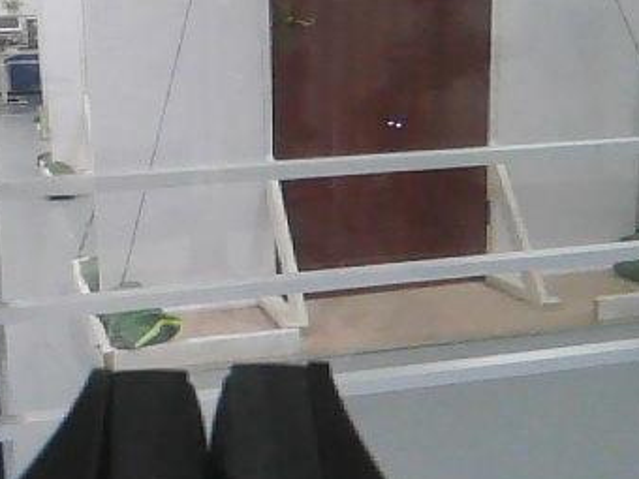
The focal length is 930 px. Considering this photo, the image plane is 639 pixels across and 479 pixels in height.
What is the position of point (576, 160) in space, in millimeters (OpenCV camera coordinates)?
(149, -47, 568)

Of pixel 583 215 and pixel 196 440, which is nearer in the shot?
pixel 196 440

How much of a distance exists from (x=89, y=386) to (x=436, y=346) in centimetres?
46.8

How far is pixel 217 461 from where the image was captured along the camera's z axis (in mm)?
96

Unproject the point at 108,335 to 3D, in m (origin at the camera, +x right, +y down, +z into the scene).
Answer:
(-0.115, 0.053, 0.499)

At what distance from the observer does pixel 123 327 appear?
50.1 centimetres

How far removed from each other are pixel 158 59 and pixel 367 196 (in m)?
0.14

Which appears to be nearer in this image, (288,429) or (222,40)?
(288,429)

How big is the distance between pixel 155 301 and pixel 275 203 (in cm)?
8.5

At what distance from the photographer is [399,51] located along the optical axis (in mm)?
516

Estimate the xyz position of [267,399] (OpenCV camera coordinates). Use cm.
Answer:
(-0.6, 1.8, 10.6)

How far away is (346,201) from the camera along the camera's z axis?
1.725 feet

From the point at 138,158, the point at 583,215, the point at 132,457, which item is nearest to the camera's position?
the point at 132,457

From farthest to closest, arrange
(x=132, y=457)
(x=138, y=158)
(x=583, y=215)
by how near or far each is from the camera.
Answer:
(x=583, y=215)
(x=138, y=158)
(x=132, y=457)

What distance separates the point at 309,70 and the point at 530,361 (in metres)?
0.23

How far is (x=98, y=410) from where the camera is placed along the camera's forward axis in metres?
0.10

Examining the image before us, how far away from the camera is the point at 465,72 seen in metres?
0.53

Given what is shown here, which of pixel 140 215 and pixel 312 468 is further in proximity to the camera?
pixel 140 215

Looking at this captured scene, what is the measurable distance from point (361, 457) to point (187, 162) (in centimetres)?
39.4

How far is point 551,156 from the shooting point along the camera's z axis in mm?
561

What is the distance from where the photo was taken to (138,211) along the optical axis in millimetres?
484

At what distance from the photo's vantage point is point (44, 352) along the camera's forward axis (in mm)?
490

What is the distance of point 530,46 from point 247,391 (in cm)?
47.0
